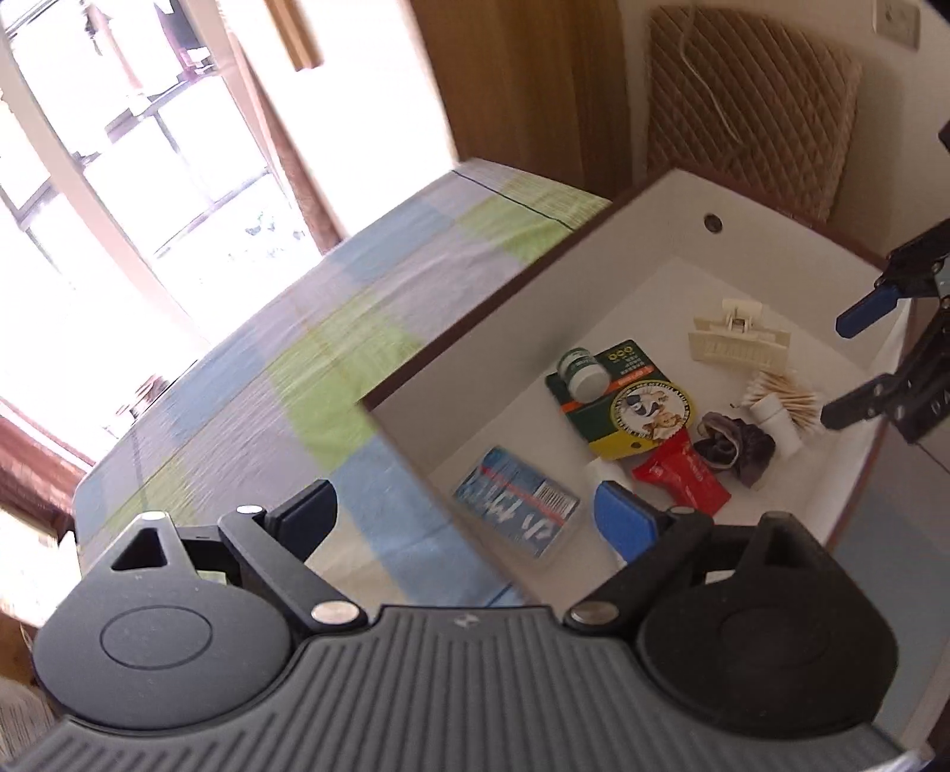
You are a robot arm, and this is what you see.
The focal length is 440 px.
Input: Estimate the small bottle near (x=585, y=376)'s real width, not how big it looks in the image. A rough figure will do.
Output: Around 3 cm.
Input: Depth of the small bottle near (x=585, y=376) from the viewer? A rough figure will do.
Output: Around 33 cm.
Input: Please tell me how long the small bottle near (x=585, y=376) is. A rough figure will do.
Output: Around 4 cm.
